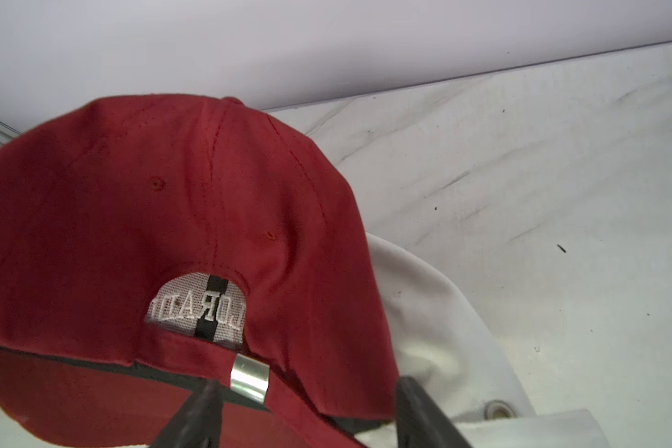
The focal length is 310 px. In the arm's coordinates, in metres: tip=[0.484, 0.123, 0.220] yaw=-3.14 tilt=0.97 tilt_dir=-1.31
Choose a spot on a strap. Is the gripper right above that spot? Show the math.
Strap: at (317, 426)
Going straight down, the gripper lands at: (341, 391)
Offset right in the picture: about -0.013 m
Offset up in the picture: about -0.014 m
Picture right, in the arm's axes = (cos(yaw), sin(yaw)) = (cos(-3.14), sin(-3.14)) = (-1.000, -0.002)
Picture up, in the arm's axes = (-sin(yaw), cos(yaw)) = (0.002, -1.000)
Move = offset right * picture right + offset up * picture up = -0.013 * (-1.000, -0.002) + (-0.014) * (0.002, -1.000) = (0.013, 0.014) m
Target = tip + move = (0.484, 0.123) + (0.013, 0.014) = (0.497, 0.137) m
Distance to move = sqrt(0.013^2 + 0.014^2) = 0.019 m
Lined up (within 0.02 m)? 0.019 < 0.02, so yes
